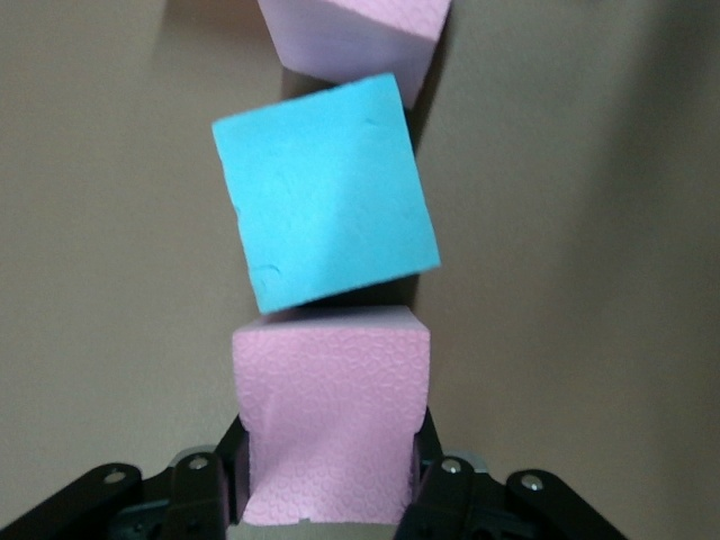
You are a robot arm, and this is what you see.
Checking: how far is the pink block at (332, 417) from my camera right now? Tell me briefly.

That's 5.2 in.

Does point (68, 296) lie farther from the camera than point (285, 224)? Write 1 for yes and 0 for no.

1

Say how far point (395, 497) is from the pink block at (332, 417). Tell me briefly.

About 1.2 in apart.

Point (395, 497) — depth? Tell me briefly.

Somewhere near 5.2 in.

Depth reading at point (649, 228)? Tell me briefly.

I'd estimate 7.5 in.

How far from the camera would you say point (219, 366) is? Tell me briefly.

Point (219, 366) sits about 7.7 in away.

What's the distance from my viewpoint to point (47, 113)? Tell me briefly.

I'd say 7.5 in.

